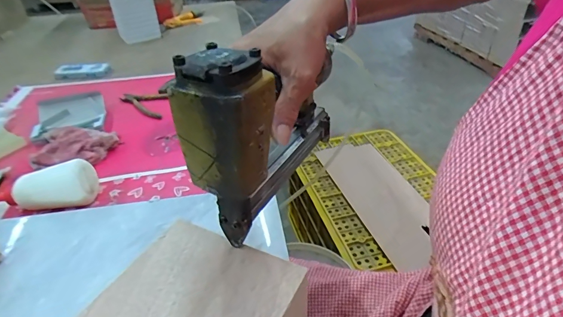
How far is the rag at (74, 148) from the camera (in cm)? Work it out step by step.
Edge pixels: (40, 149), (118, 143)
Real size ≈ 13.5 cm
Size in pixels = √((118 − 40)² + (149 − 143)²) = 78 px
Focal length ≈ 370 px
Distance from the camera = focal length × real size ÷ size in pixels = 370 × 13.5 ÷ 78 = 64.0 cm
